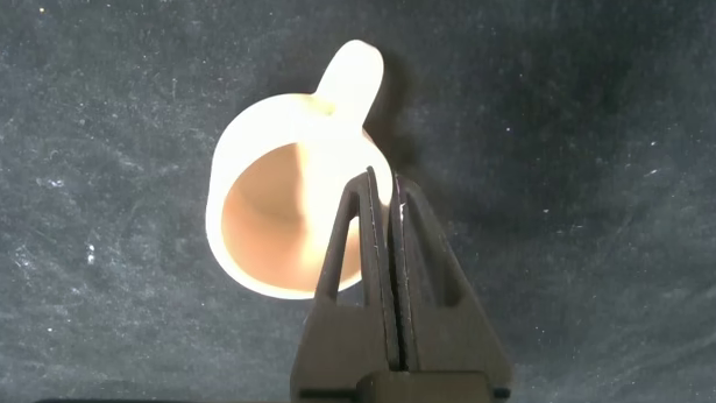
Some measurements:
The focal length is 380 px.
(1) distance from the point at [68, 238] to the point at [70, 48]? Report lengths in centimeters.
Solution: As the crow flies, the point at [68, 238] to the point at [70, 48] is 7.9 cm.
(2) Is it the point at [605, 291] or the point at [551, 106] that's closer to the camera?
Solution: Comparing the point at [605, 291] and the point at [551, 106], the smaller distance from the camera belongs to the point at [551, 106].
(3) is the camera less than 6 cm away from the point at [70, 48]
Solution: no
(4) Quick one: depth of the point at [68, 238]? Report lengths in centimeters.
Solution: Looking through the camera, the point at [68, 238] is about 15.0 cm away.
(5) If I'm looking through this camera, how far away is the point at [153, 104]? Report lengths in centimeters.
Solution: The camera depth at the point at [153, 104] is 12.1 cm.
(6) How far does the camera sit from the point at [227, 361]? Report lengths in centimeters.
Solution: The estimated depth of the point at [227, 361] from the camera is 19.9 cm.
